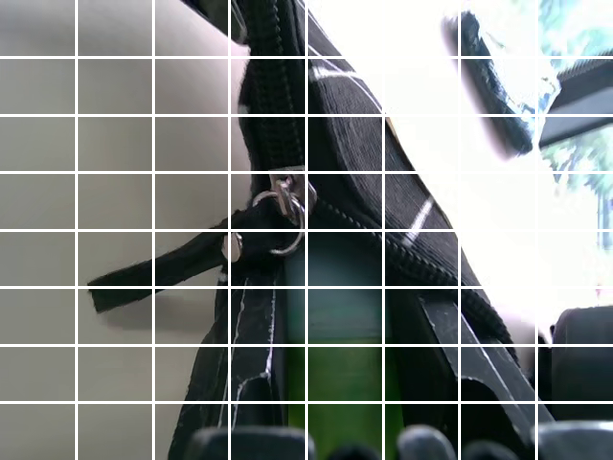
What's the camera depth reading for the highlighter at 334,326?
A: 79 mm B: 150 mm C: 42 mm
A
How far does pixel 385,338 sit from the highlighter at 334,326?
11 mm
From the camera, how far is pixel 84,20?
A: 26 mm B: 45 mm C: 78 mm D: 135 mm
D
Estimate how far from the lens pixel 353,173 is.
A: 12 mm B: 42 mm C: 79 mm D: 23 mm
C
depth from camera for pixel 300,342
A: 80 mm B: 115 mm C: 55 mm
A
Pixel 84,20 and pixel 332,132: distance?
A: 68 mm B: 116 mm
B
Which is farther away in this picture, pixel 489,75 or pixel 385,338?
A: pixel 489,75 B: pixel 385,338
A
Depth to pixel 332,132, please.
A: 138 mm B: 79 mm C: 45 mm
B
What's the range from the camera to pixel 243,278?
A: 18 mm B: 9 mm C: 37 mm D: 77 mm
D
